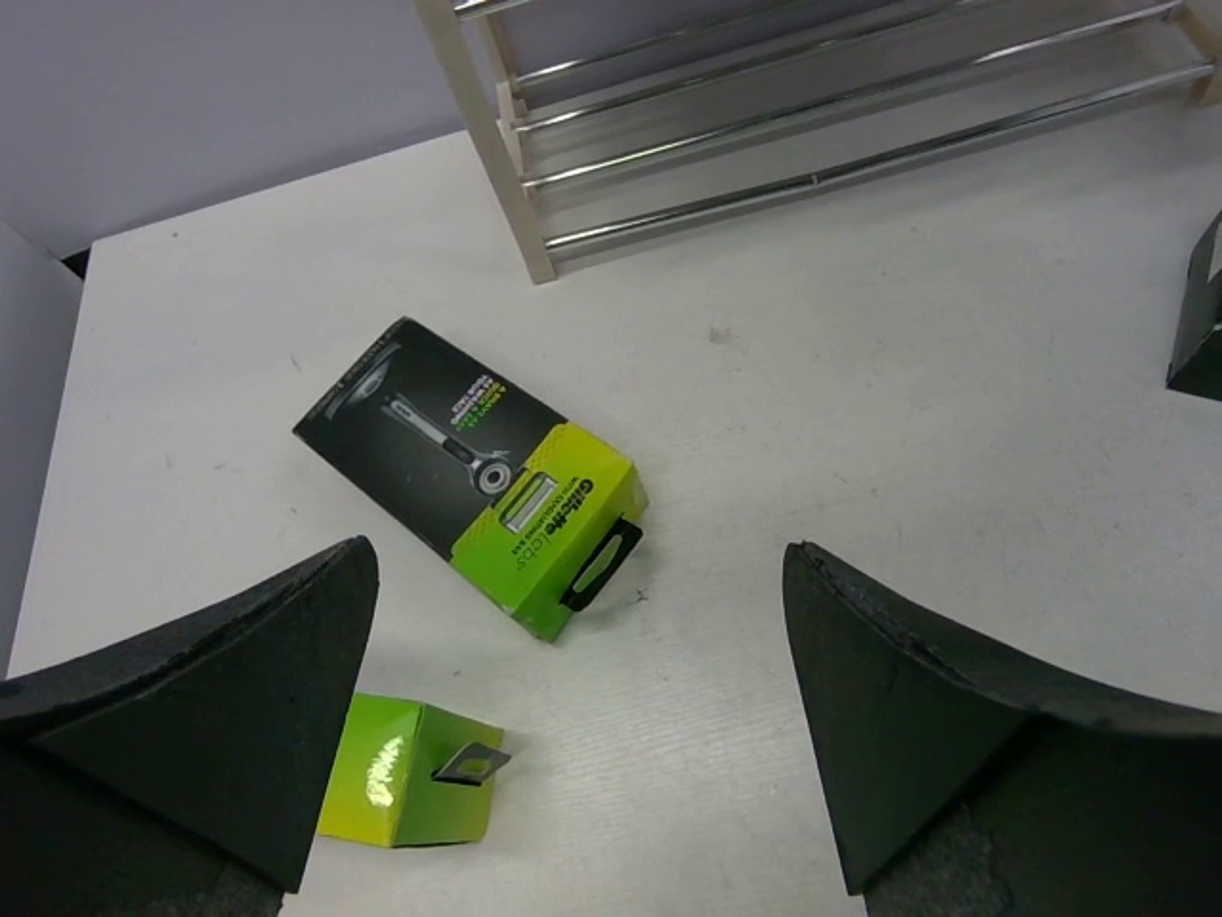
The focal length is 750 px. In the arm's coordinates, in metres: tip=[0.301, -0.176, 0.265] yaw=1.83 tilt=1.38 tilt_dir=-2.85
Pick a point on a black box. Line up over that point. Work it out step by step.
Black box: at (470, 470)
Where the gripper would land: (694, 739)
Gap right in the image ≈ -0.106 m
Gap up in the image ≈ 0.127 m
Image right, in the arm's axes = (cos(yaw), sin(yaw)) = (cos(1.83), sin(1.83)) = (-0.256, 0.967)
Image up, in the arm's axes = (-sin(yaw), cos(yaw)) = (-0.967, -0.256)
Move = gap right * image right + gap up * image up = -0.106 * (-0.256, 0.967) + 0.127 * (-0.967, -0.256) = (-0.096, -0.135) m
Goal = tip + move = (0.301, -0.176) + (-0.096, -0.135) = (0.205, -0.311) m
Length of the move = sqrt((-0.096)^2 + (-0.135)^2) = 0.166 m
Lined up already (within 0.02 m)? 0.166 >= 0.02, so no
